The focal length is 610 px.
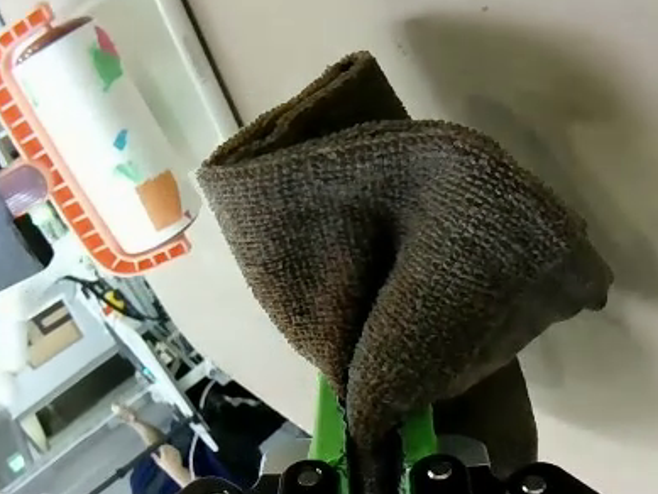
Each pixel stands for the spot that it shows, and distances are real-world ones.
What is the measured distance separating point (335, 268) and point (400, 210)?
18mm

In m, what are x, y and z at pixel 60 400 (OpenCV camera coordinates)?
(-2.725, 1.563, 5.725)

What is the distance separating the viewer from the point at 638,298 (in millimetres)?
164

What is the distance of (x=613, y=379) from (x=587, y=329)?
0.075 feet

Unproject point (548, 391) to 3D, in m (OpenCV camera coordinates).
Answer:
(0.086, 0.058, 0.228)

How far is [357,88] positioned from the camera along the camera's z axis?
0.435 ft

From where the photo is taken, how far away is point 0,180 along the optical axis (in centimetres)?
26.7

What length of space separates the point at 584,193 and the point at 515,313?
6.5 cm

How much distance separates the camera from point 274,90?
25.5 centimetres

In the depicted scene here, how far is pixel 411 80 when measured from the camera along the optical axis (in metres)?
0.19

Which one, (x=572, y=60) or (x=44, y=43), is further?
(x=44, y=43)

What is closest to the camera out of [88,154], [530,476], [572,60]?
[530,476]

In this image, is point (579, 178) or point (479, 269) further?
point (579, 178)

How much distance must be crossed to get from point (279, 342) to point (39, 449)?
240.63 inches

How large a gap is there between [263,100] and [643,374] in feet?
0.62

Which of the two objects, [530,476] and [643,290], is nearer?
[530,476]

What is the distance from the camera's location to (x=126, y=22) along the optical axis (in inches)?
10.41

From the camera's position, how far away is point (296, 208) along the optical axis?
11.8 centimetres

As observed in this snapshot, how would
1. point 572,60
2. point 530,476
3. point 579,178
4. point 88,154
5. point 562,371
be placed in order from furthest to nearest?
point 88,154
point 562,371
point 579,178
point 572,60
point 530,476

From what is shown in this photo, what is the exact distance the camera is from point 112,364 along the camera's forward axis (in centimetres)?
607.2

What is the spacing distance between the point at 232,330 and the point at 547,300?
0.47 meters

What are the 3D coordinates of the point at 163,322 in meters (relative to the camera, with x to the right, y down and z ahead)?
(-0.603, 0.276, 2.183)

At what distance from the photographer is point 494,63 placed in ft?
0.52
